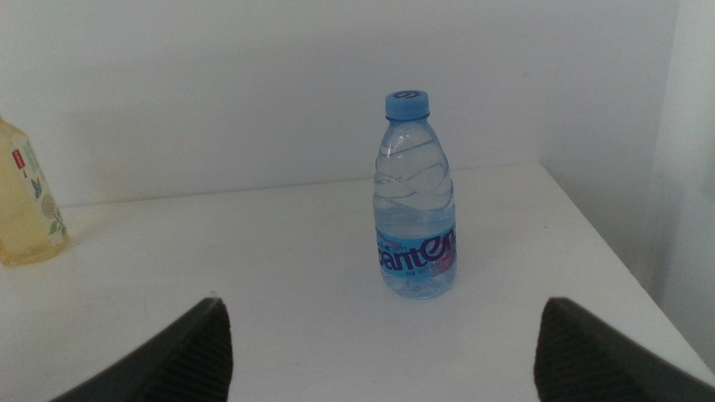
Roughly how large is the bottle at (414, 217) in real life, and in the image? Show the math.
Physical size ≈ 16.2 cm
Endpoints: (407, 90), (419, 297)
Size in pixels = √((419 - 407)² + (297 - 90)²) = 207 px
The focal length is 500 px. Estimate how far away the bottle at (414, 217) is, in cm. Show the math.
Depth = focal length · physical size / size in pixels = 500 · 16.2 / 207 = 39.1 cm
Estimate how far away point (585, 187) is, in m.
0.650
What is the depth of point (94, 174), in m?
0.661
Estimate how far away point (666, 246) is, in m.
0.614
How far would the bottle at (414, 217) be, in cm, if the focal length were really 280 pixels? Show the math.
Depth = focal length · physical size / size in pixels = 280 · 16.2 / 207 = 21.9 cm
